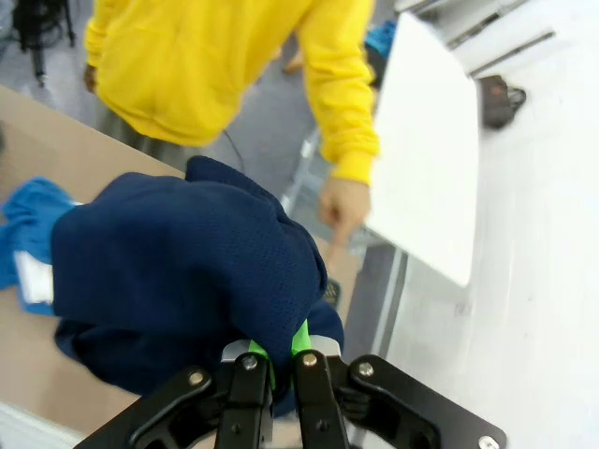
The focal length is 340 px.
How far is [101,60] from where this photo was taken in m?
0.598

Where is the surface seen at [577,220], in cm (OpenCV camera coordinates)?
(130.8, -6.4, 122.2)

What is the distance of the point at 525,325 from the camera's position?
126.4 cm

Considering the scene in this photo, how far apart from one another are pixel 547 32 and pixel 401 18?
76.9 centimetres

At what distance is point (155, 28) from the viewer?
509 millimetres

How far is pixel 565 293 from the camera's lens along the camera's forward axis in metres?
1.149

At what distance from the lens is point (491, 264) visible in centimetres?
158.5

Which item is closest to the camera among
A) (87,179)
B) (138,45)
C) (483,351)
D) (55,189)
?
(55,189)

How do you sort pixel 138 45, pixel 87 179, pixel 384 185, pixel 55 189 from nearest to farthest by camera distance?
pixel 55 189 < pixel 138 45 < pixel 87 179 < pixel 384 185

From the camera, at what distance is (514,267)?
1.455m

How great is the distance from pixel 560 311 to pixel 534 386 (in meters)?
0.344

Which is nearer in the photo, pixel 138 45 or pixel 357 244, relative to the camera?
pixel 138 45

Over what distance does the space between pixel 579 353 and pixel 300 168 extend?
64.79 inches

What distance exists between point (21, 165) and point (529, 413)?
1.837m

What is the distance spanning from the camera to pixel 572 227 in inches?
48.53

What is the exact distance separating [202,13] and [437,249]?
97.2cm

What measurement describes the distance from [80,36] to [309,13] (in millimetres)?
1652

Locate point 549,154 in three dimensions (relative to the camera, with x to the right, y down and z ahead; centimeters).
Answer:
(138.5, -43.7, 148.6)

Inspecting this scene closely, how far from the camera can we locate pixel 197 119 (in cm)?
69.9

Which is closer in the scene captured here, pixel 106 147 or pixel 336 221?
pixel 336 221

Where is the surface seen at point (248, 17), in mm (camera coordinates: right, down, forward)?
(-86, -371, 499)

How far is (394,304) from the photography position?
2053 mm

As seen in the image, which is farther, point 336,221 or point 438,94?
point 438,94
